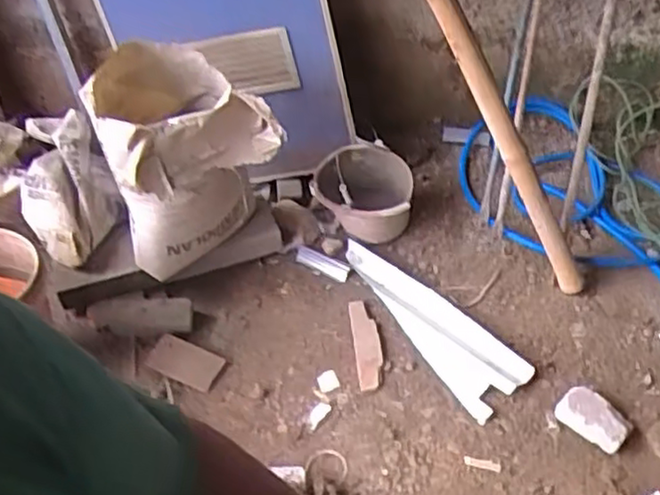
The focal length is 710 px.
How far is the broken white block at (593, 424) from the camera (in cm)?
152.7
